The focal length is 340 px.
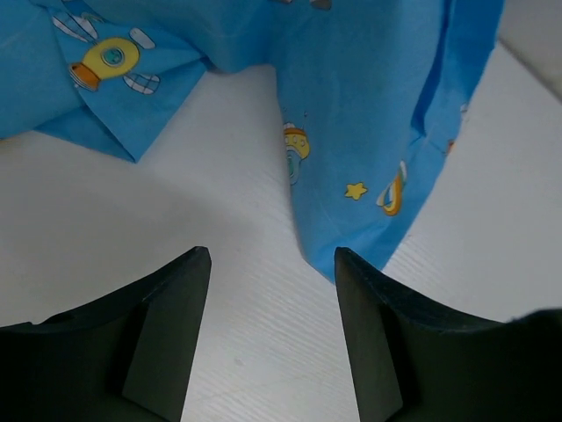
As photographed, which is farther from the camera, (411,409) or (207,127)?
(207,127)

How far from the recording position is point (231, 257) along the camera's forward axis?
22.2 cm

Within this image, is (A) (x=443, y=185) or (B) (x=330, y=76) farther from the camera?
(A) (x=443, y=185)

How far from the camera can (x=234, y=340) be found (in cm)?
22.7

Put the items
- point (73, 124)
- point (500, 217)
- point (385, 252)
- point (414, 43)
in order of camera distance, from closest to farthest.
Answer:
point (414, 43) → point (73, 124) → point (385, 252) → point (500, 217)

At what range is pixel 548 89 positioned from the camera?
25.9 centimetres

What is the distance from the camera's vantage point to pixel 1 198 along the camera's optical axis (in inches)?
7.66

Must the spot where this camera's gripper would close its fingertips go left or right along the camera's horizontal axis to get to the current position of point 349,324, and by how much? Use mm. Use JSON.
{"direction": "right", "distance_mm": 28}

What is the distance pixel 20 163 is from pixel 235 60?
13.7 cm

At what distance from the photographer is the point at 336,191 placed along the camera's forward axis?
190 mm

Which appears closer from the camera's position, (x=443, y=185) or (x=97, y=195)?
(x=97, y=195)

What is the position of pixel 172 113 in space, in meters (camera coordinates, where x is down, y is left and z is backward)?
(-0.061, 0.066, -0.204)

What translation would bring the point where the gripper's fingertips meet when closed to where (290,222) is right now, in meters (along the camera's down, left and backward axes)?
(-0.012, -0.010, -0.079)

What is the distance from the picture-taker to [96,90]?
18.4cm

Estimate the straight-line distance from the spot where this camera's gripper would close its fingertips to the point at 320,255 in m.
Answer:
0.085

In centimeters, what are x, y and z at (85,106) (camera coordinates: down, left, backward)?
(-6.3, 11.4, -19.7)

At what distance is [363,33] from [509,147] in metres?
0.179

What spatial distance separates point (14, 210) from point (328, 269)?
0.636ft

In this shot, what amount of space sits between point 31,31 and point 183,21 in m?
0.079

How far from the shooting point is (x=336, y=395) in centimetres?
24.4

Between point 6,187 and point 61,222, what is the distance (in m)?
0.034

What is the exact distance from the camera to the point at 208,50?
0.191 meters

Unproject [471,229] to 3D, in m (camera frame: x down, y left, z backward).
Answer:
(0.010, -0.140, -0.254)

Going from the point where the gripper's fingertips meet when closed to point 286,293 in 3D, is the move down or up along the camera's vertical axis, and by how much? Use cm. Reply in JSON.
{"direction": "down", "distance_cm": 3.6}

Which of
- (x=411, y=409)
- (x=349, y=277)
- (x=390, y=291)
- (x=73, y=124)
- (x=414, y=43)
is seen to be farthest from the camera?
(x=73, y=124)

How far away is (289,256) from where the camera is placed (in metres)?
0.230

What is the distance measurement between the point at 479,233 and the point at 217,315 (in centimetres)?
20.0
